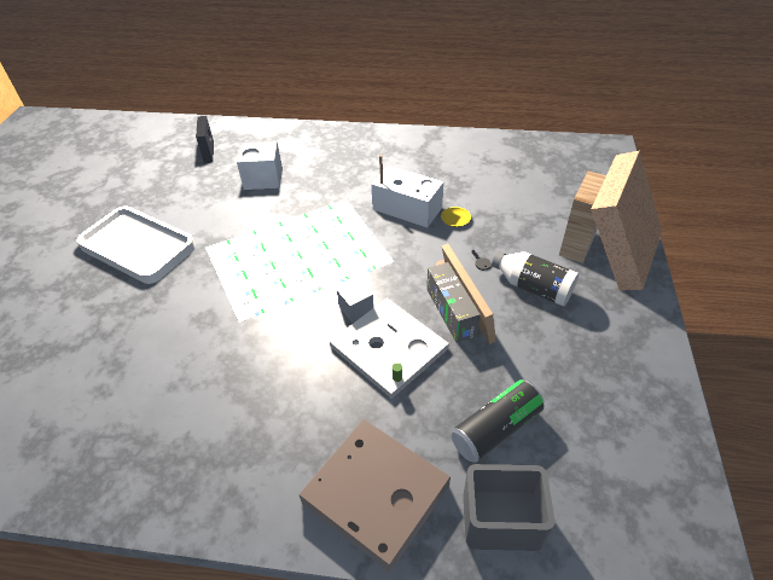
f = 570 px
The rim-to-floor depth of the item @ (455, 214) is 7 millimetres.
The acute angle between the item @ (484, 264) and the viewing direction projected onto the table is 22°.
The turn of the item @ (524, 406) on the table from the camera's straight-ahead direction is 55°.
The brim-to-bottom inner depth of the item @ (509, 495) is 64 millimetres.
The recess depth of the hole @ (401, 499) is 7 millimetres.
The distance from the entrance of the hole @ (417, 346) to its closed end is 5 millimetres.
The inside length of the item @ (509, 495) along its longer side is 83 millimetres.
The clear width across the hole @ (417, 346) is 30 millimetres.
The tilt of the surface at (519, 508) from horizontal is 0°.
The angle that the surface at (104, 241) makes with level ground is 0°.
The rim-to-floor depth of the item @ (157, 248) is 12 millimetres.
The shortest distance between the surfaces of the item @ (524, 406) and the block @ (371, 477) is 41 millimetres.
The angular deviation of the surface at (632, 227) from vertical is 29°.
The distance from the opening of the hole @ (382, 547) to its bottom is 14 millimetres.
